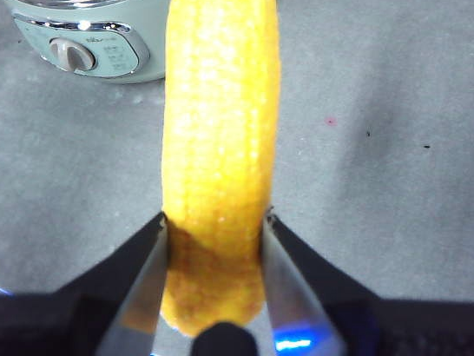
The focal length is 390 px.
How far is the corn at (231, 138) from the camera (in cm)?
11.8
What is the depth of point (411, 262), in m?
0.33
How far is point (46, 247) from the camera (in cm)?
37.4
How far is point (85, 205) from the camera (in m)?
0.39
